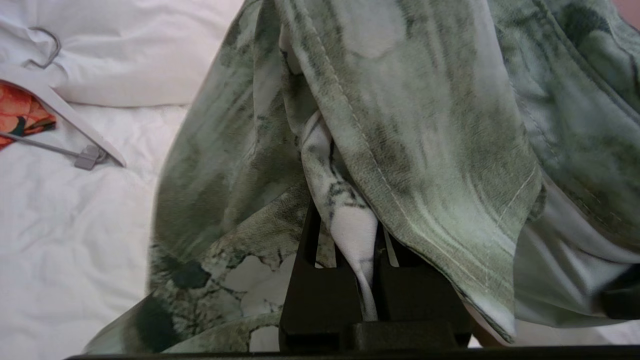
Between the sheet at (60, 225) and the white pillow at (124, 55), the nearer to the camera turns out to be the sheet.
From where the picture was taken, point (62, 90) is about 654 mm away.
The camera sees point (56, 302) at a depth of 403 mm.
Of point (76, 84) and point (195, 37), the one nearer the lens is point (76, 84).
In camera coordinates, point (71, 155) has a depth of 605 mm.
